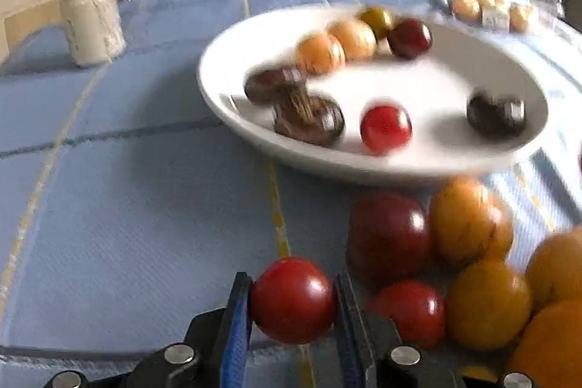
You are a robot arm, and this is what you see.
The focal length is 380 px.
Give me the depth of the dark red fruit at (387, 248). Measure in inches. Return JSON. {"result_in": 6}
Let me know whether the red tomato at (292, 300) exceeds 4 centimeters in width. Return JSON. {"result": false}
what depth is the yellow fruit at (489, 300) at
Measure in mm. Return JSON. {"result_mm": 122}
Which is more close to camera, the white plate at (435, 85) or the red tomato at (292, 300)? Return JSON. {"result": "red tomato"}
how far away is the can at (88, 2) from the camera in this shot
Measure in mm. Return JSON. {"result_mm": 302}
